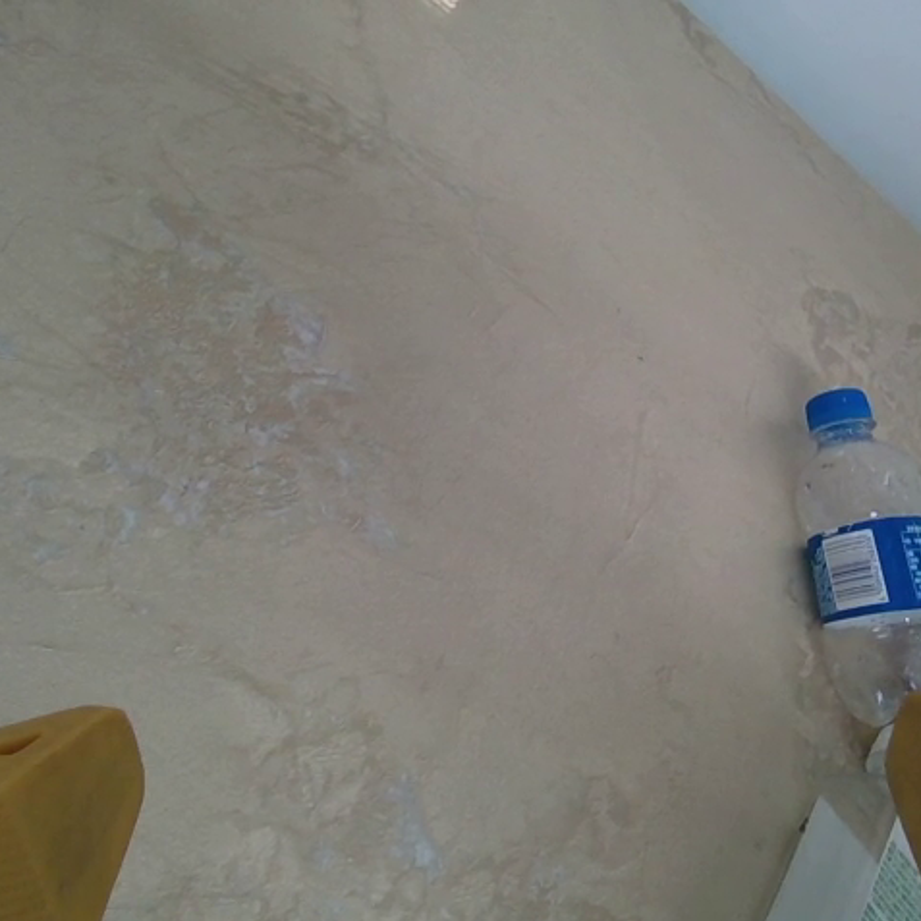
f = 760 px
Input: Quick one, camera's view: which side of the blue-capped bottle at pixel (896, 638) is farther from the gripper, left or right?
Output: Right
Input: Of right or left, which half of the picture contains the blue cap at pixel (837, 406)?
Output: Right
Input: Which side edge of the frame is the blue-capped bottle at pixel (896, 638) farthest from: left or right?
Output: Left
